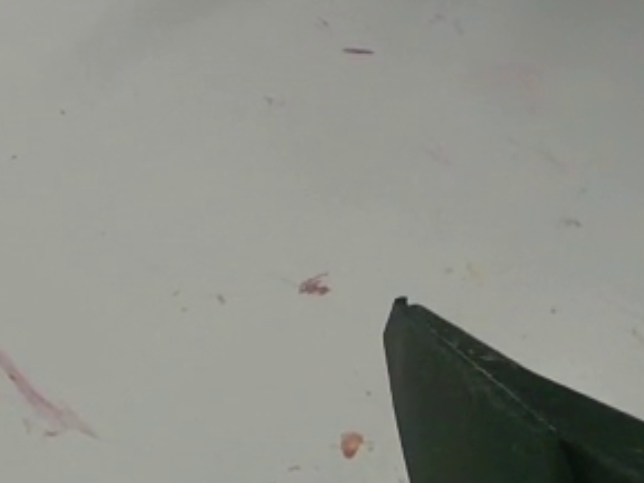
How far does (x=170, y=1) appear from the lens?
0.647 m

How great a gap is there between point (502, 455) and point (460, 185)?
0.413 m

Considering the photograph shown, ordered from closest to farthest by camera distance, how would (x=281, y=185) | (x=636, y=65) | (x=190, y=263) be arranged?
1. (x=190, y=263)
2. (x=281, y=185)
3. (x=636, y=65)

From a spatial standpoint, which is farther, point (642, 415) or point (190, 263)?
point (190, 263)

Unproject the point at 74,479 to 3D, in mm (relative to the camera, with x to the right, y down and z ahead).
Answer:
(-117, 113, 403)

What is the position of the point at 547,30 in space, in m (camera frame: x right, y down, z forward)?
(0.143, -0.137, 0.589)

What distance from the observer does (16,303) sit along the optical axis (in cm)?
47.1

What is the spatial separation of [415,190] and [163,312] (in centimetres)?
15.8

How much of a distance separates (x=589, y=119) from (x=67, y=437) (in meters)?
0.345

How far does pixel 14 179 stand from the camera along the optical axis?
1.754 ft

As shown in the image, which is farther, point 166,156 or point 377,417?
point 166,156

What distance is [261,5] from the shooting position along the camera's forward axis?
632mm

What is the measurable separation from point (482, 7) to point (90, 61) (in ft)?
0.899

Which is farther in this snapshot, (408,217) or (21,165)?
(21,165)

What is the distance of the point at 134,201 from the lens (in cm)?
51.6

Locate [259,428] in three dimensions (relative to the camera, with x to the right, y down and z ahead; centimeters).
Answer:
(-3.0, 8.9, 41.7)

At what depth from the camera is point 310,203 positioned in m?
0.506

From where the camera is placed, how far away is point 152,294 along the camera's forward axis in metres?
0.471

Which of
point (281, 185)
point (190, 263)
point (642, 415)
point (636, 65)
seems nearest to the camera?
point (642, 415)

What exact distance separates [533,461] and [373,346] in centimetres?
35.0

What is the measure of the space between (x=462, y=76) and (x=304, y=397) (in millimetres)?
247

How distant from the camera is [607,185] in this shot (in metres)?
0.502

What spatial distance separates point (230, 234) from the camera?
495mm
